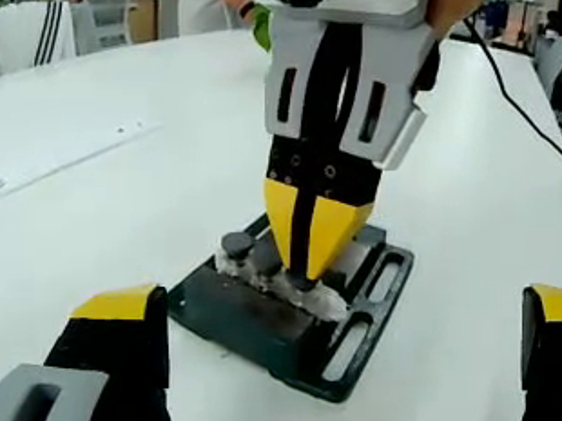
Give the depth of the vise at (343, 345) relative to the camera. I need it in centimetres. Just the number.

23.8

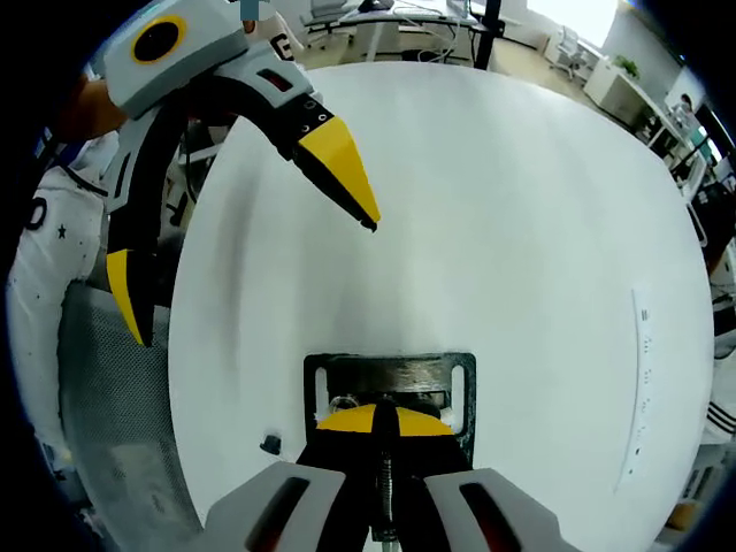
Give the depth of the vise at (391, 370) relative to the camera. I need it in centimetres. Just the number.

14.6

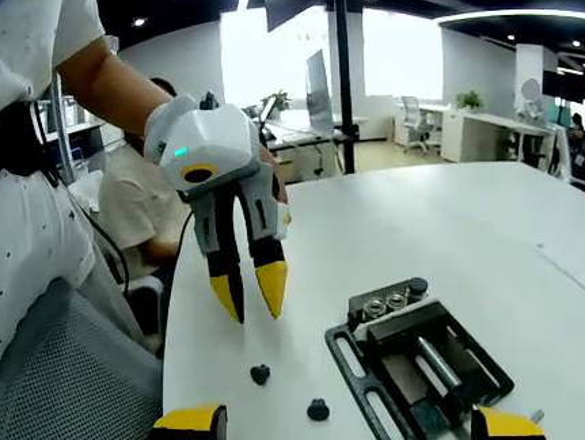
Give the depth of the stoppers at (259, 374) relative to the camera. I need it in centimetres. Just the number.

23.8

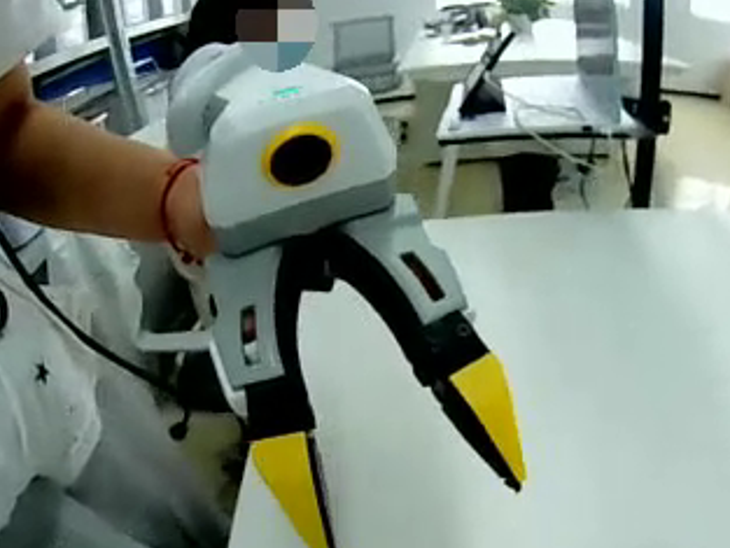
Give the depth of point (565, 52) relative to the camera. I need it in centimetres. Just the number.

178.4

